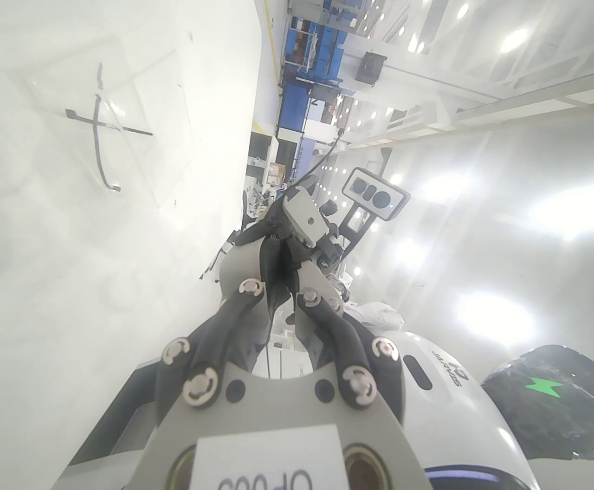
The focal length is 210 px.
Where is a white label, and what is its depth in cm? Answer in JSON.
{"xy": [304, 458], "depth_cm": 4.9}
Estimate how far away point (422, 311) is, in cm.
452.0
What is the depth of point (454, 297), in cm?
403.2
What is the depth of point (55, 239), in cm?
14.6
